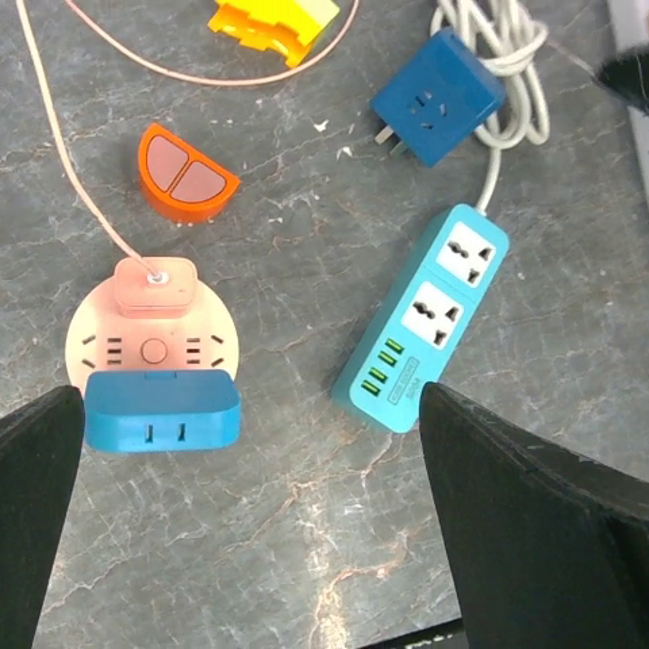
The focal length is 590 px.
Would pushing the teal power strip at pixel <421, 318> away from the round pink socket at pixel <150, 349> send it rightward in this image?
yes
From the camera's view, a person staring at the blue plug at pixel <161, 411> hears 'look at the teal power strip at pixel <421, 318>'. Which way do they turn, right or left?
right
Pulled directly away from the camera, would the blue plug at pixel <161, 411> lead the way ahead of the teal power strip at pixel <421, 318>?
no
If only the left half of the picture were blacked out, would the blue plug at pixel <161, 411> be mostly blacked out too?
yes
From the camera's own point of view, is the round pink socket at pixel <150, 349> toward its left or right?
left
